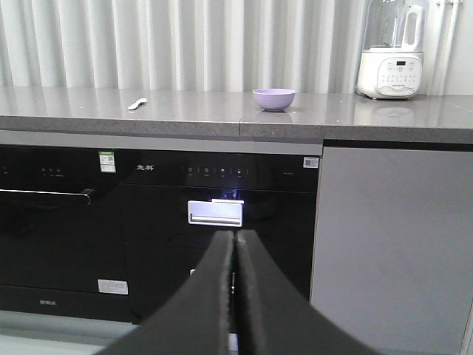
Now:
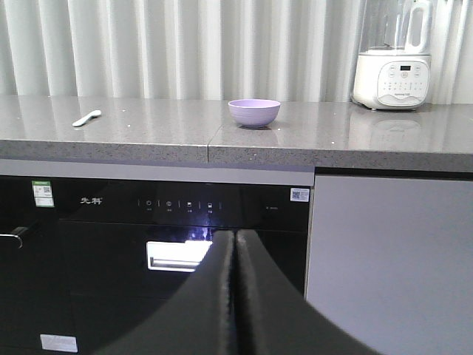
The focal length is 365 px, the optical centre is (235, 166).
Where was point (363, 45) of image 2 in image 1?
[366, 44]
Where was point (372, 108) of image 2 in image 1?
[373, 97]
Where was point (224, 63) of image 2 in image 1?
[245, 60]
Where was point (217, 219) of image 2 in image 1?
[245, 182]
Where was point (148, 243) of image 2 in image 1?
[189, 202]
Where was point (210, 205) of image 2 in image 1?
[239, 171]
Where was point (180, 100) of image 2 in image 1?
[207, 92]
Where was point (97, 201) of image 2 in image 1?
[150, 168]
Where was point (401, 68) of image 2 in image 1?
[397, 63]
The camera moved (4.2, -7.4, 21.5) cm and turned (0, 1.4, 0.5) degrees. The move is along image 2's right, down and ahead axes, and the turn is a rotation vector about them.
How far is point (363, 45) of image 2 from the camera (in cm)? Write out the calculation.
Same point in image 1: (366, 44)
Lens distortion: small
Corrected for the turn = (366, 44) rotated by (0, -1.4, -0.5) degrees = (355, 44)
Disparity in x = 355 - 363 = -8 px, too small to triangulate
Depth ≈ 126.0 cm
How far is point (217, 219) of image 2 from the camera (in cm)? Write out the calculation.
Same point in image 1: (245, 182)
Lens distortion: small
Corrected for the turn = (245, 182) rotated by (0, -1.4, -0.5) degrees = (236, 182)
Disparity in y = 182 - 219 = -37 px
Pixels from centre = 182 - 166 = 16 px
Depth = (focal length * move down - pixels from centre * move ahead) / disparity = (365 * (-7.4) - 16 * 21.5) / (-37) = (-2701 - 344) / (-37) = -3045 / (-37) = 82.3 cm
